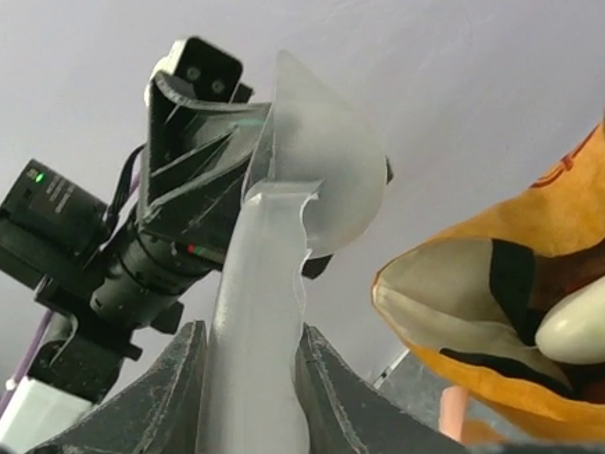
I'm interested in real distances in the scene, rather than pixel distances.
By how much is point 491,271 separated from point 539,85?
46.2 centimetres

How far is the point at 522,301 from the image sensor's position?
46.6 cm

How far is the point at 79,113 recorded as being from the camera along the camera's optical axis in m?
0.716

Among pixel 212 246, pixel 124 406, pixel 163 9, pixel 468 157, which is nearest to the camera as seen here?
pixel 124 406

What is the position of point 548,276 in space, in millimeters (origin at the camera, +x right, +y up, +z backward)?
(188, -39, -469)

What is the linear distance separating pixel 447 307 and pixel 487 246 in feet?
0.184

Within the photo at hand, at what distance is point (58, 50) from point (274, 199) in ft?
2.014

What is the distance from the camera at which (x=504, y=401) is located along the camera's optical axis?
1.102 feet

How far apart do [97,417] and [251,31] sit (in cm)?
69.5

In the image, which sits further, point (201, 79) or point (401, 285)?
point (401, 285)

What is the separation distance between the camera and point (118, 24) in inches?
27.30

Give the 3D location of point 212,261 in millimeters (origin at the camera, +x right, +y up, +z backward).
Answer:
(-48, -19, -317)

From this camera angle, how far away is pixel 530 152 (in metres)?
0.867

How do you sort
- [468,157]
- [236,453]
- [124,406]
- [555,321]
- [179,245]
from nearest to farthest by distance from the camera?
[124,406] < [236,453] < [179,245] < [555,321] < [468,157]

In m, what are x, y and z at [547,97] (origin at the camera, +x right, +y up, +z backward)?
(0.329, 0.173, -0.844)

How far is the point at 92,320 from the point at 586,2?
746 mm

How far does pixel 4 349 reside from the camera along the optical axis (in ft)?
2.615

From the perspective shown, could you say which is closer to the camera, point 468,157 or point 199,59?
point 199,59

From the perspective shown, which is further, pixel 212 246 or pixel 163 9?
pixel 163 9

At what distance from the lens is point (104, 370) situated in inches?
15.17

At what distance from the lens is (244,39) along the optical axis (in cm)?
73.1

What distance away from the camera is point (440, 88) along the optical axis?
0.807 m

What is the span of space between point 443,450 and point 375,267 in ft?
2.659
